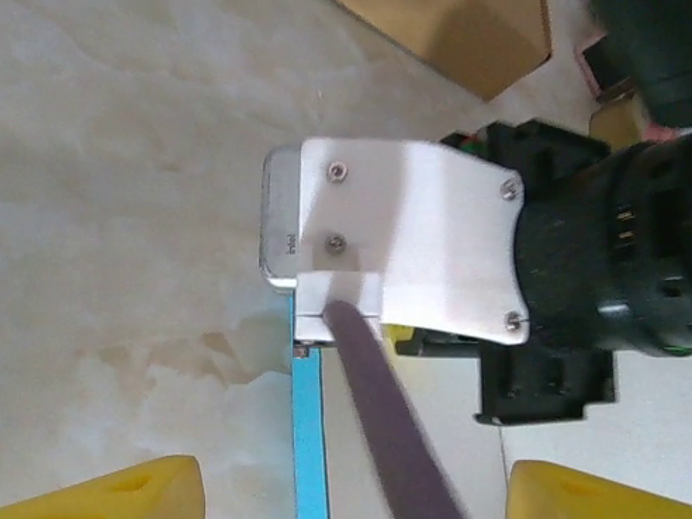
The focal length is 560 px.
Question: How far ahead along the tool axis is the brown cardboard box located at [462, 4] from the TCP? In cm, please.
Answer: 27.7 centimetres

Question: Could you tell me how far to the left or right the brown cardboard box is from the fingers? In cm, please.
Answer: Right 5.9 centimetres

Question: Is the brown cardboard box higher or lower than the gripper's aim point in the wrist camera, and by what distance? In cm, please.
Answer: Up 7.8 centimetres

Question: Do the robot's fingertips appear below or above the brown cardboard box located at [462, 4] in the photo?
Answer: Below

